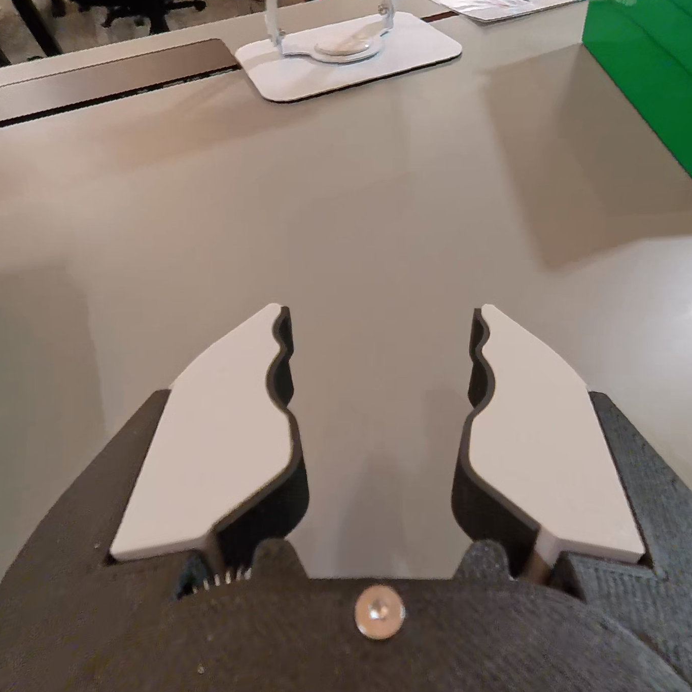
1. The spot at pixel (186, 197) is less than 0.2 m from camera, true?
No
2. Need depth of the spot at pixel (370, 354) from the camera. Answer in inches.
9 in
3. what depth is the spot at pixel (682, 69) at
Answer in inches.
10 in
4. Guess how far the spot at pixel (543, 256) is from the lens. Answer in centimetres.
24 cm
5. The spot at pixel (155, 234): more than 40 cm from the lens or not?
No
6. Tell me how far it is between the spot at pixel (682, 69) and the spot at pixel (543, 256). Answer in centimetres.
18 cm
